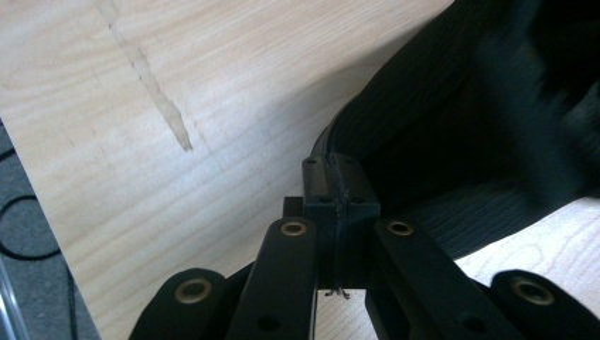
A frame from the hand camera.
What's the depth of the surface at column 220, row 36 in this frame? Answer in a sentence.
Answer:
The surface at column 220, row 36 sits 17.6 cm from the camera.
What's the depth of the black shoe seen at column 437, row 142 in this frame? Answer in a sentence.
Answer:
The black shoe seen at column 437, row 142 sits 15.5 cm from the camera.
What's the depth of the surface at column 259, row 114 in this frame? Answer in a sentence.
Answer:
The surface at column 259, row 114 sits 16.5 cm from the camera.
